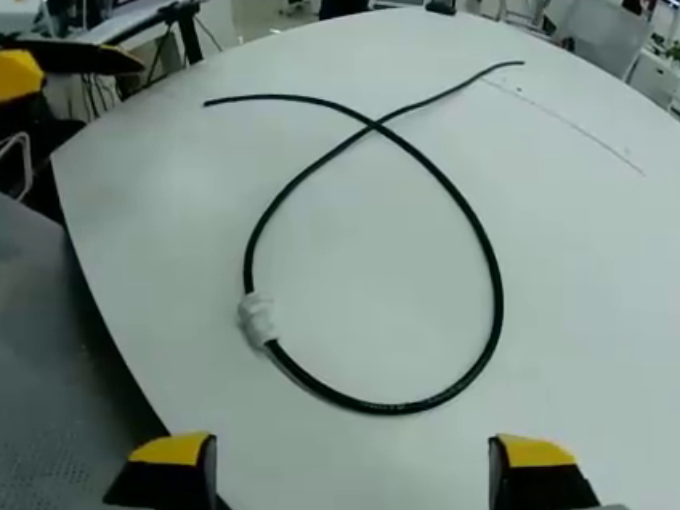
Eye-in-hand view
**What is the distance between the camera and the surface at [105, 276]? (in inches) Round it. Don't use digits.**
nine inches

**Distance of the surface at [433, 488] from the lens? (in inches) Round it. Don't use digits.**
six inches

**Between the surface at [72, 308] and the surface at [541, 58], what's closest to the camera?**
the surface at [72, 308]

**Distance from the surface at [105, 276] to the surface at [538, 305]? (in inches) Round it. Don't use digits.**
fourteen inches

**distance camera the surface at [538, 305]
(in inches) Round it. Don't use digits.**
eight inches

